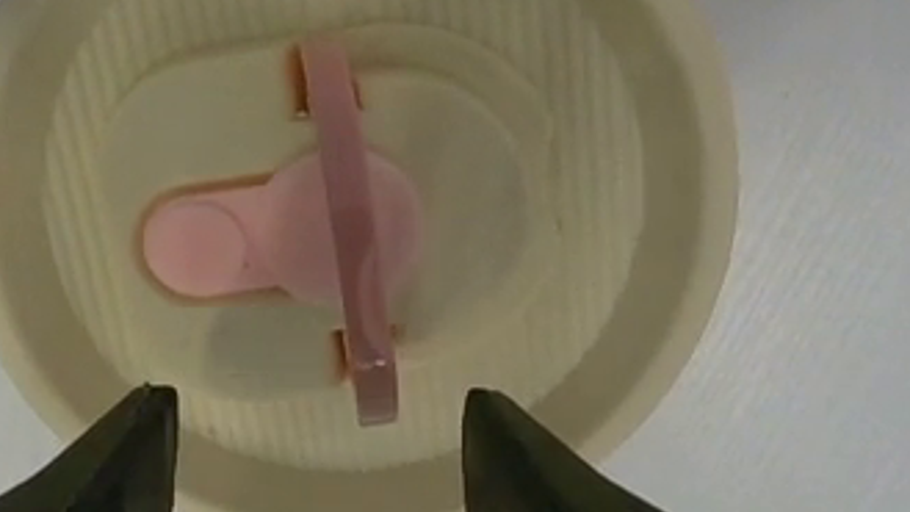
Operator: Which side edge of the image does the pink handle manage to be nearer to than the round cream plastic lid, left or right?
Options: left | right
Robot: left
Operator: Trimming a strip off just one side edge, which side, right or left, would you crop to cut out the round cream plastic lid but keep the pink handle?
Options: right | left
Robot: right
